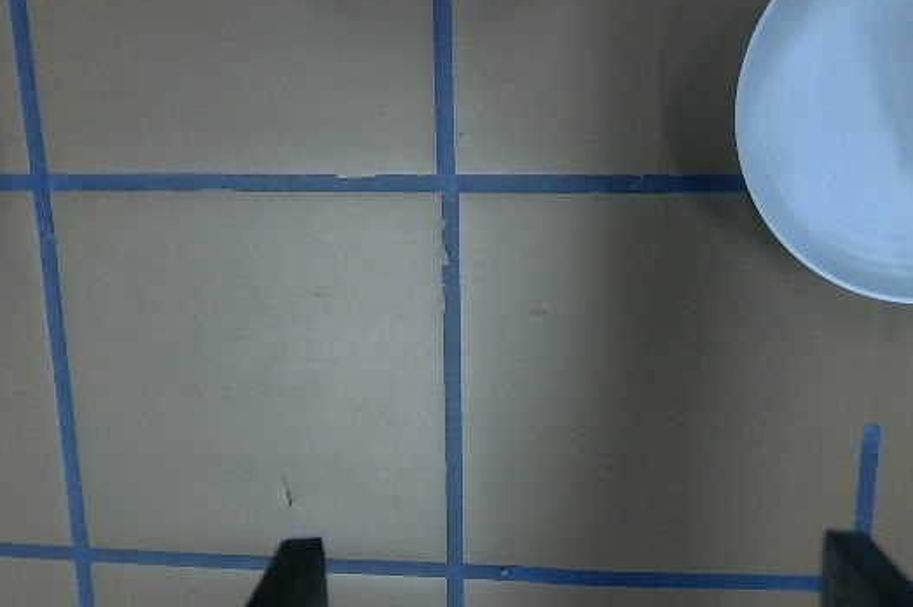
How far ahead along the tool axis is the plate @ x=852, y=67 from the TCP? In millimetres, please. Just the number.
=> 281
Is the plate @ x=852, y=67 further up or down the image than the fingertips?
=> up
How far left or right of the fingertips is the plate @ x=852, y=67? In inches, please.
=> right: 7
